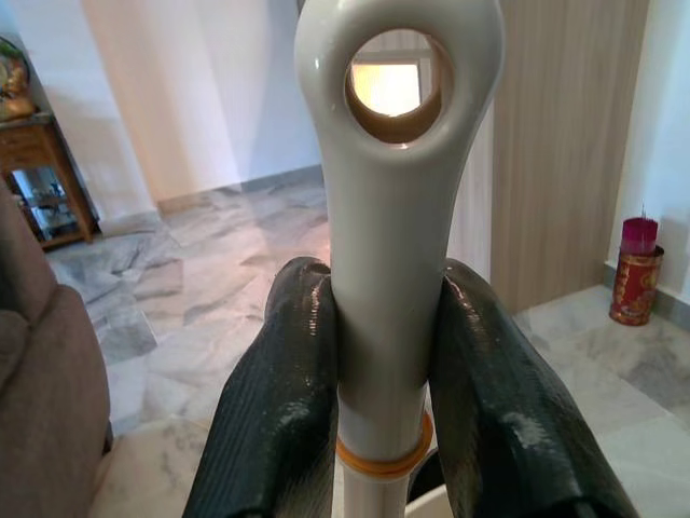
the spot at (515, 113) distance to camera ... 40.5 in
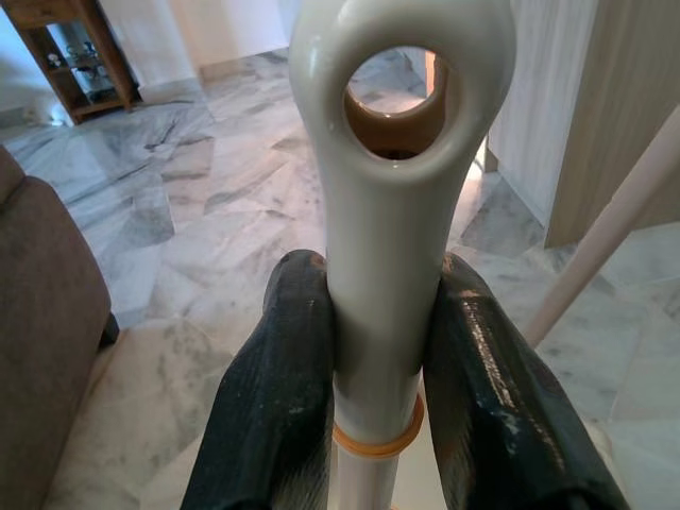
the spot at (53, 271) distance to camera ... 32.4 in
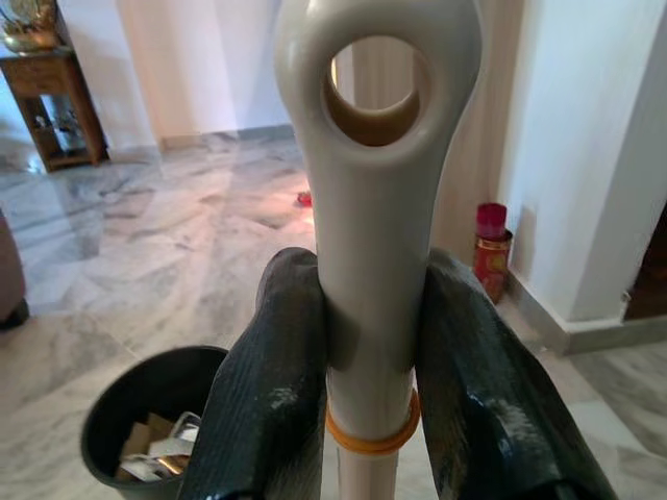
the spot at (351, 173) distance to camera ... 2.5 in
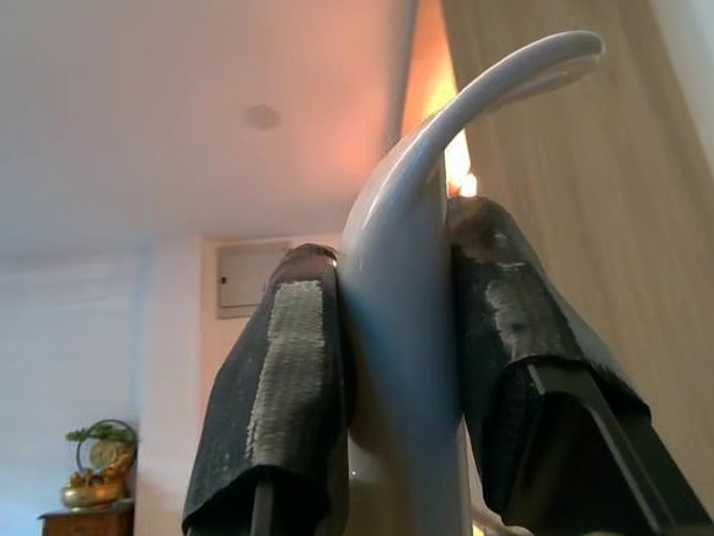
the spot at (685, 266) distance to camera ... 34.1 in
